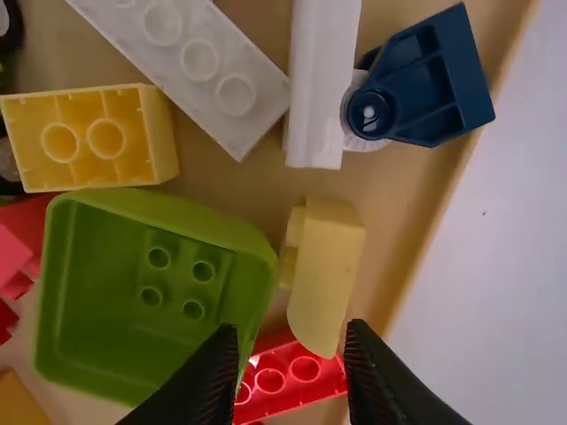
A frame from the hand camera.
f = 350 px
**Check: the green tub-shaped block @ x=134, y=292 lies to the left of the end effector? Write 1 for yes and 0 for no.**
1

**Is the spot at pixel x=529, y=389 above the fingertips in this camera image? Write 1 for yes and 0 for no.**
0.

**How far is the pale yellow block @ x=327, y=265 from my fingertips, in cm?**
The pale yellow block @ x=327, y=265 is 2.6 centimeters away.

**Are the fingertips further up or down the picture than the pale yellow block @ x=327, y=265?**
In the picture, the fingertips appear further down.

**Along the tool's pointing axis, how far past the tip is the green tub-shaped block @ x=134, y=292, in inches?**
Something like 1.3 inches.

